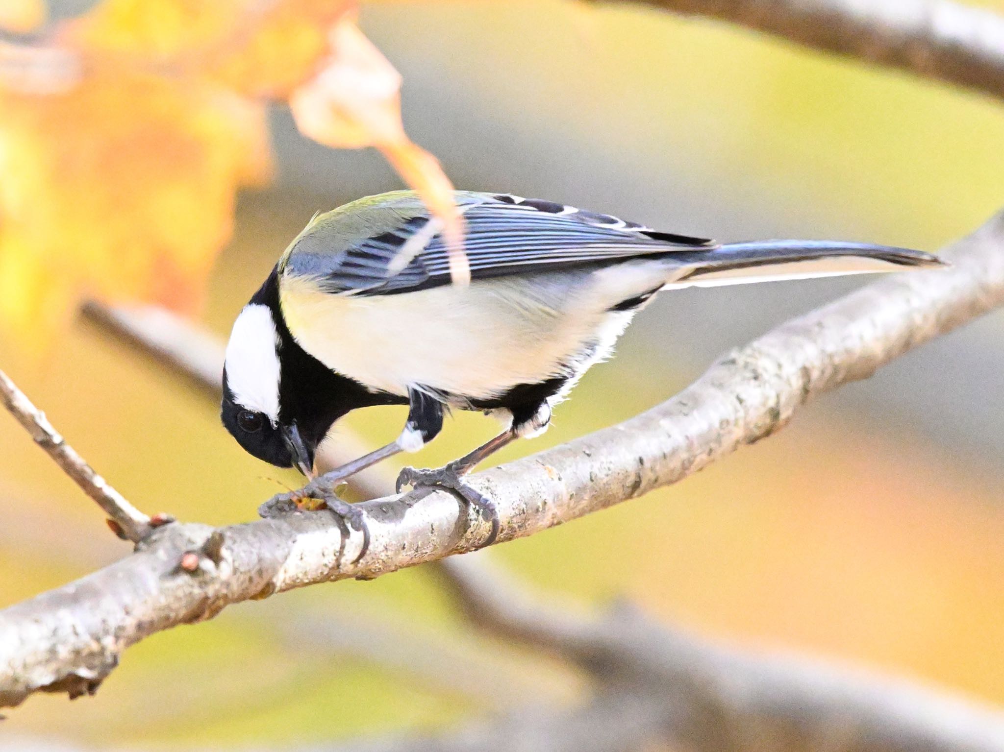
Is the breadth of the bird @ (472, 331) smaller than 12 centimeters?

yes

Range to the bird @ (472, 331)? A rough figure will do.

25 centimeters

